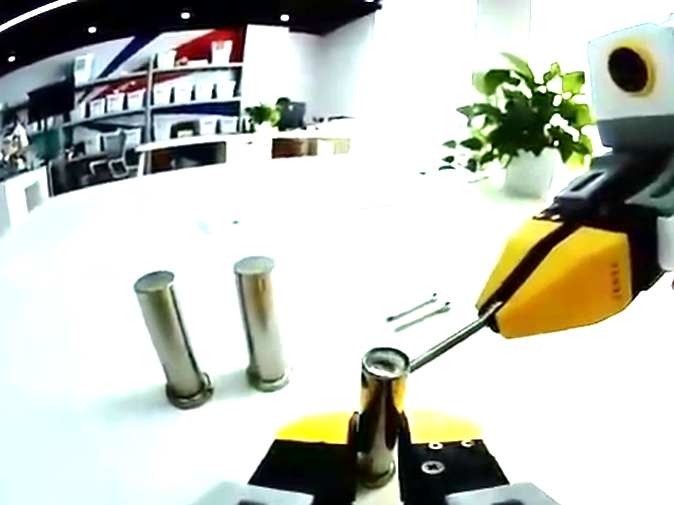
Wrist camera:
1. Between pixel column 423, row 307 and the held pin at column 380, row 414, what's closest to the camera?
held pin at column 380, row 414
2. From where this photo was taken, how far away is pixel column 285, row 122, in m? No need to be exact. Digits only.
3.5
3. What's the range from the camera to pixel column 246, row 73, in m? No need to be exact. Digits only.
4.5
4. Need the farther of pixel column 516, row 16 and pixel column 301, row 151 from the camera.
pixel column 301, row 151
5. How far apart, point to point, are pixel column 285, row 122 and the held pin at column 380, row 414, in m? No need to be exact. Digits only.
3.8
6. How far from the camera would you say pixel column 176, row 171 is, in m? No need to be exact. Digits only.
0.8
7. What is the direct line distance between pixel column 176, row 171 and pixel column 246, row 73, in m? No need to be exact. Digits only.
4.7
